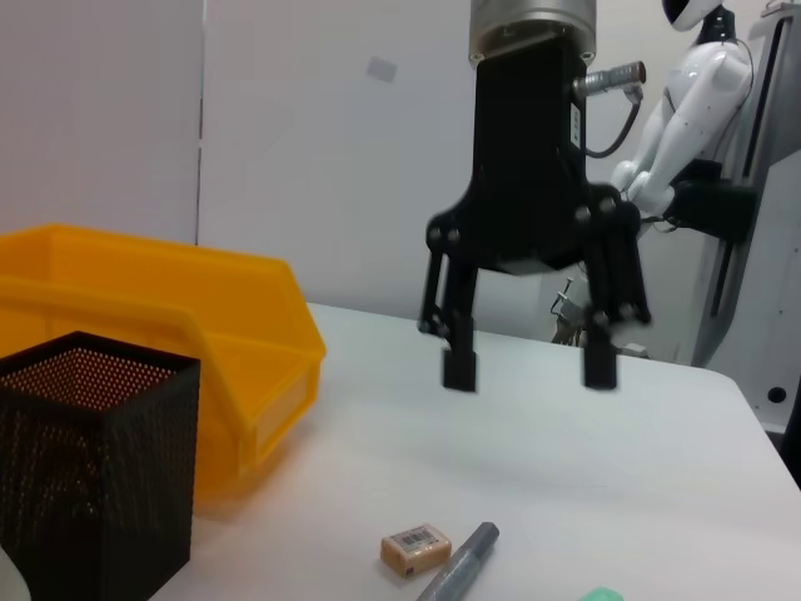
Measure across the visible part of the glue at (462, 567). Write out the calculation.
Physical size ≈ 1.6 cm
Endpoints: (451, 558), (475, 578)
Apparent size = √((475 - 451)² + (578 - 558)²) = 31 px
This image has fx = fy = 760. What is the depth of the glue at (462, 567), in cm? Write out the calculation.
Depth = focal length × physical size / apparent size = 760 × 1.6 / 31 = 39.2 cm
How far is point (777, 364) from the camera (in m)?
1.97
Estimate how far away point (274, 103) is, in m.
0.83
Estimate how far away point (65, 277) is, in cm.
55.6
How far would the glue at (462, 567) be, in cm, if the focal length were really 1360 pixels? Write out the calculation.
Depth = focal length × physical size / apparent size = 1360 × 1.6 / 31 = 70.2 cm
